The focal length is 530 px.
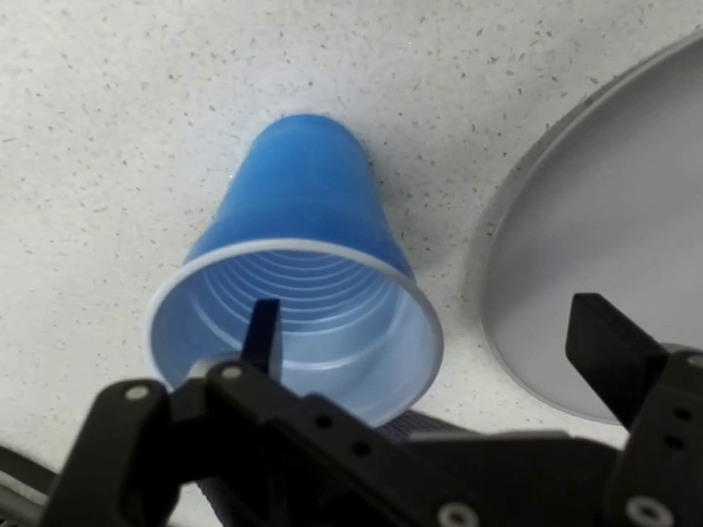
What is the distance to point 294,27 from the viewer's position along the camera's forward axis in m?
0.216

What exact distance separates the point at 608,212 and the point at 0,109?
0.961 ft

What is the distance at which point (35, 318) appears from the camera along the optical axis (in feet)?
1.028

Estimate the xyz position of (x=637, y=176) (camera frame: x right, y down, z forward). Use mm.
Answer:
(135, -42, 260)

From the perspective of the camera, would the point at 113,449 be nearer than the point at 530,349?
Yes

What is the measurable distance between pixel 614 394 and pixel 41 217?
0.268 meters

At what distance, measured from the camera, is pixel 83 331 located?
321mm

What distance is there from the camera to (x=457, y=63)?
8.97 inches

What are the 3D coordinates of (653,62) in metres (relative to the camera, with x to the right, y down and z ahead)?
(0.121, -0.081, 0.220)

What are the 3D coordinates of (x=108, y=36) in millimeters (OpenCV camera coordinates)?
(-101, -95, 216)

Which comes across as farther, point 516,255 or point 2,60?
point 516,255

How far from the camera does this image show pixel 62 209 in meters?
0.267

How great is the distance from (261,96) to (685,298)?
25.5 centimetres

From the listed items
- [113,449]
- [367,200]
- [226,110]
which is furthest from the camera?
[226,110]

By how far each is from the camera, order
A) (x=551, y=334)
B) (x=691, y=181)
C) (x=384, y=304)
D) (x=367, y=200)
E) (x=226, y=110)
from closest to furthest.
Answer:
(x=367, y=200) < (x=384, y=304) < (x=226, y=110) < (x=691, y=181) < (x=551, y=334)

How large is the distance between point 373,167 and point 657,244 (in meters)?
0.155

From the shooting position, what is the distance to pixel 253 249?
5.40 inches

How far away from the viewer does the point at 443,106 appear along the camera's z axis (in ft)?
0.785

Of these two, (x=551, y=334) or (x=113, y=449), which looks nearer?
(x=113, y=449)

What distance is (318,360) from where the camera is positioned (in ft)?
0.703

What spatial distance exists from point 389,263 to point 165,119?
14.9cm

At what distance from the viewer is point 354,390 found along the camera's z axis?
7.89 inches

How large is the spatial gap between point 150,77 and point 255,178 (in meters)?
0.086
